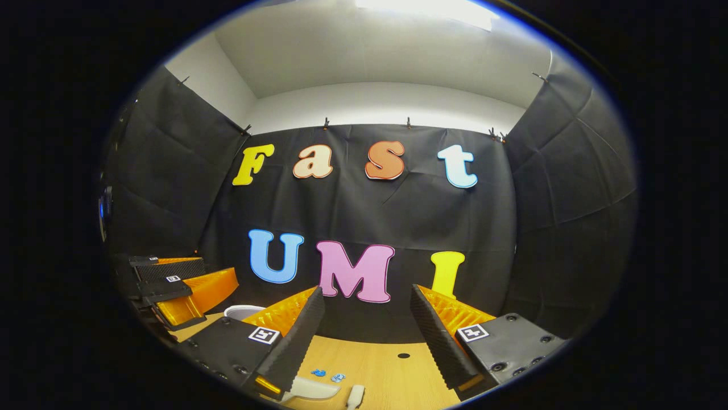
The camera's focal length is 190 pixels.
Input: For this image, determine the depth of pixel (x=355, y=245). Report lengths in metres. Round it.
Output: 0.57m
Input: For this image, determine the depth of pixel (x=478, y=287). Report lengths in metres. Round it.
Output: 0.50m
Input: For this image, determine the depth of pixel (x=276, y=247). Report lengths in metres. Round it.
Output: 0.62m
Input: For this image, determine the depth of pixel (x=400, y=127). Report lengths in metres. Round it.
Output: 0.63m
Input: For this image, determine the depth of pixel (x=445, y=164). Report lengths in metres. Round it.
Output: 0.58m
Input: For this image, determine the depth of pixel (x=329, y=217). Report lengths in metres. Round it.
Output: 0.60m
